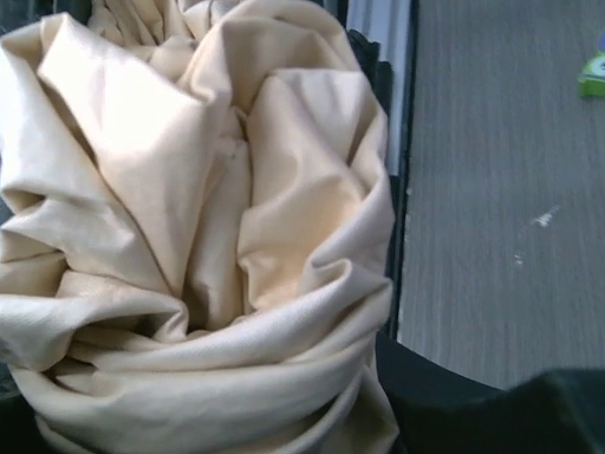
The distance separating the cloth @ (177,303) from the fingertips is 0.084 m.
